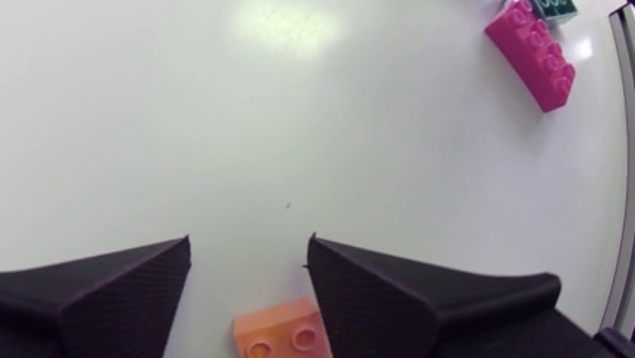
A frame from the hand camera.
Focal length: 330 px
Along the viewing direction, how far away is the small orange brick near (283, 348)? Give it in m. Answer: 0.106 m
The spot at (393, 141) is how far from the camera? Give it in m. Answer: 0.140 m
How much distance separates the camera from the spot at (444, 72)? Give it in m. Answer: 0.150 m
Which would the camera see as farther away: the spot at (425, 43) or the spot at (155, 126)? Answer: The spot at (425, 43)
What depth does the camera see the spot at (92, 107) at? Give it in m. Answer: 0.113 m
